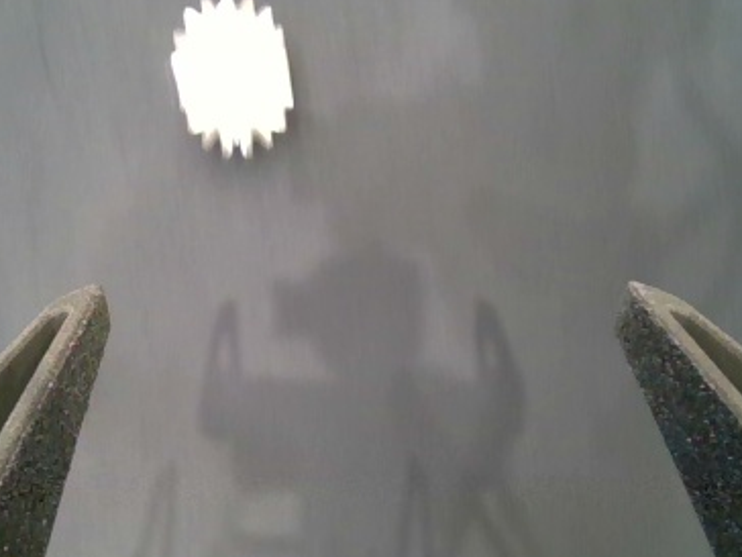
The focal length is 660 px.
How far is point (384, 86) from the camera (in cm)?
25.7
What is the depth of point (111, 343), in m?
0.279
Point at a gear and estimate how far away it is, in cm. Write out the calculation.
Position in the image: (227, 58)
Edges: (178, 82), (289, 63)
Span in the image = √((289 - 178)² + (82 - 63)²) = 113 px
Real span ≈ 4.4 cm
Depth = focal length × real span / span in the image = 660 × 4.4 / 113 = 25.7 cm
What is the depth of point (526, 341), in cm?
26.5
